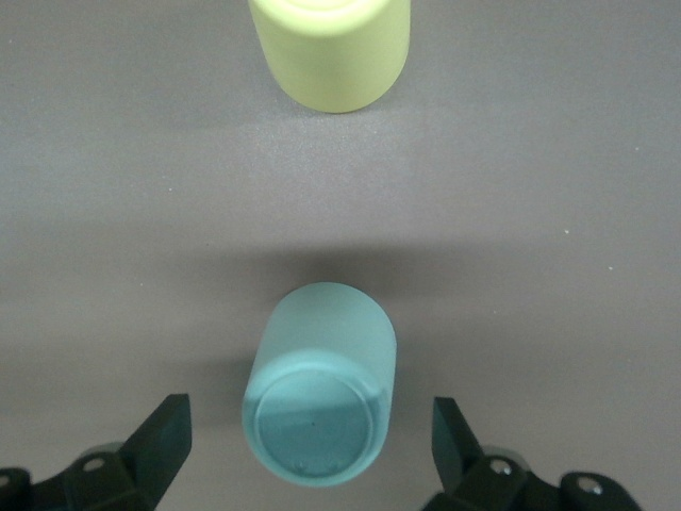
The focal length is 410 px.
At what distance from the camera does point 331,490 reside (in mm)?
247

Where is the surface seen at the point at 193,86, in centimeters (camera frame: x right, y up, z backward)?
(-8.0, 9.1, -21.8)

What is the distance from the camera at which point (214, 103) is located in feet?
0.719

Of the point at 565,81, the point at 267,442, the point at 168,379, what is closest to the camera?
the point at 267,442

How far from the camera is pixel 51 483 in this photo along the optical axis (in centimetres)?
10.7

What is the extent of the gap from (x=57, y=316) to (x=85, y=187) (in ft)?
0.255

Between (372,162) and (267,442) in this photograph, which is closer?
(267,442)

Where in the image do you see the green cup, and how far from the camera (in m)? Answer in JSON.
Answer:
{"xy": [320, 394], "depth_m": 0.148}

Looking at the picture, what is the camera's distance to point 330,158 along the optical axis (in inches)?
8.70

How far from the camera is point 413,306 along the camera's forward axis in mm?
230

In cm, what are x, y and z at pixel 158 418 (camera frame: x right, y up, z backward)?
(-5.9, -5.2, -13.0)

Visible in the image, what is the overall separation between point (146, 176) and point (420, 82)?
0.514 feet

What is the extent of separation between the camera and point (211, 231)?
228mm

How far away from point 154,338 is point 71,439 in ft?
0.281

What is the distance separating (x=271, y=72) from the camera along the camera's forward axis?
0.689ft

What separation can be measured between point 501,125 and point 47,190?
0.251 m

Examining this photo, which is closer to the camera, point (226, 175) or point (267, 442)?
point (267, 442)

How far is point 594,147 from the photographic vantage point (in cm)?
21.5

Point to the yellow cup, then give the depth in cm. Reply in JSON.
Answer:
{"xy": [329, 47], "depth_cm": 14.8}
